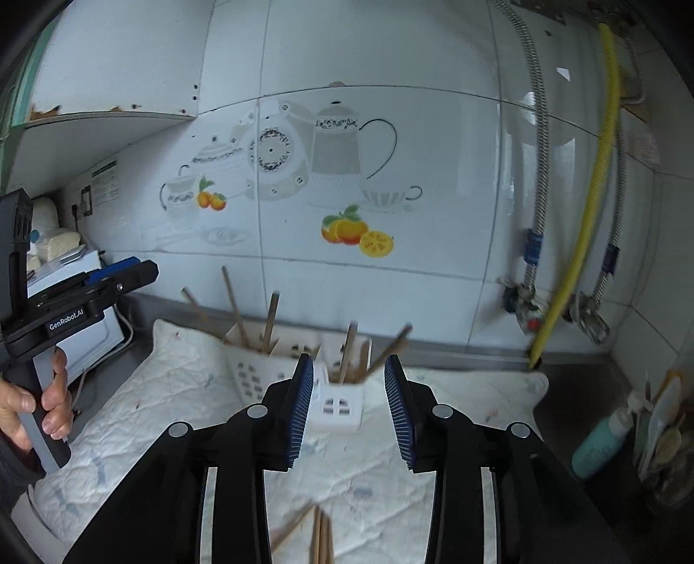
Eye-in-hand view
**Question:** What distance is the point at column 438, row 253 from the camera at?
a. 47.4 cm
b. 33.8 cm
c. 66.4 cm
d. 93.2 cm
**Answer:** b

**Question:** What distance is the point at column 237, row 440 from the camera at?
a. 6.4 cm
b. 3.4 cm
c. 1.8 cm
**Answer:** a

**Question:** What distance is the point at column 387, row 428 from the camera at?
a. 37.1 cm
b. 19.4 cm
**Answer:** a

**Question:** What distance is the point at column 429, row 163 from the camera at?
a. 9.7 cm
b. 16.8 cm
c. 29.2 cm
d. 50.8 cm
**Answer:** c

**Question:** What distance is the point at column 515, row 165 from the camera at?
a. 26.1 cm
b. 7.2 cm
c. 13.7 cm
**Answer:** a

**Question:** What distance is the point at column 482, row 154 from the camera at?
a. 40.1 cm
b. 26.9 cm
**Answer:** b

